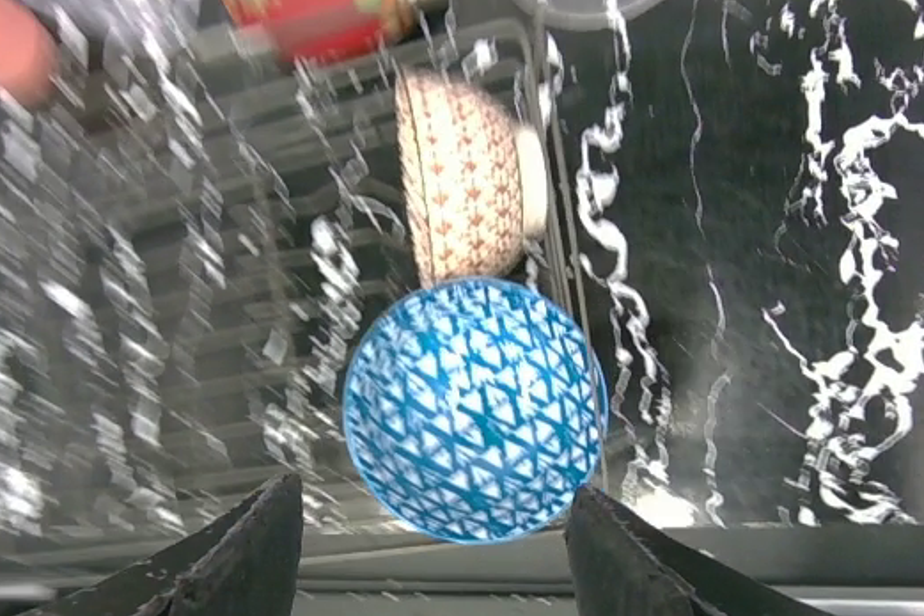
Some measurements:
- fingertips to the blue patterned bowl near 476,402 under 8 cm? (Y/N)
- N
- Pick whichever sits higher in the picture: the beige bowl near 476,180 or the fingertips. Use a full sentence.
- The beige bowl near 476,180 is higher in the picture.
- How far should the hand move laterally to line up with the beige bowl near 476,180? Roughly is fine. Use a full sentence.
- The off-center distance of the beige bowl near 476,180 from the gripper centerline is 2 cm to the right.
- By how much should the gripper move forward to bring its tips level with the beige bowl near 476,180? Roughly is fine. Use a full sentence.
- The along-axis distance from the fingertips to the beige bowl near 476,180 works out to 19 cm.
